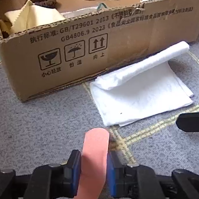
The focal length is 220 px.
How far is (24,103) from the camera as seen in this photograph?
210 millimetres

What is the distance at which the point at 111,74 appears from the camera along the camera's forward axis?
0.687 ft

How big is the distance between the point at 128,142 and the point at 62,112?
0.068 metres

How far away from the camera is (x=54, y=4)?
0.977 feet

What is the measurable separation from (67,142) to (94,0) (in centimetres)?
23.8

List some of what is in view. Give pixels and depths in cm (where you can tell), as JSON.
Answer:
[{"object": "open cardboard box", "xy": [103, 50], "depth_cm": 21.2}, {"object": "towel", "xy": [141, 90], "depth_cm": 21.8}, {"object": "yellow cloth", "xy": [35, 19], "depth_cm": 24.3}, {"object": "dark hair tie", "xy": [44, 0]}, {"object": "flat pink oval sponge", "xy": [94, 152], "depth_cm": 15.7}]

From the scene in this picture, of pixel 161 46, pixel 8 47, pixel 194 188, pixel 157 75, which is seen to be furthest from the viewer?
pixel 161 46

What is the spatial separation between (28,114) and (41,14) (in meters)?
0.124

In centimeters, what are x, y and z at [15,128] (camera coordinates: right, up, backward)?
(-7.8, -2.7, -19.2)

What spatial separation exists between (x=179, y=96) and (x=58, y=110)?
12.3cm

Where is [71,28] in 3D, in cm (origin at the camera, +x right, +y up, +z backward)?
(-2.3, 5.8, -17.3)

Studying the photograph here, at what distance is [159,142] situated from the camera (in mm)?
190

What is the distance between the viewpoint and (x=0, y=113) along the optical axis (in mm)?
201

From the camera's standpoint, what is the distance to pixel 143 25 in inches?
8.40

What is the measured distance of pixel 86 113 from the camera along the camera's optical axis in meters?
0.207

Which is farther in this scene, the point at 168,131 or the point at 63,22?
the point at 168,131

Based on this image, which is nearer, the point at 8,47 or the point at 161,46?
the point at 8,47

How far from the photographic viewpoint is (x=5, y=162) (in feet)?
0.557
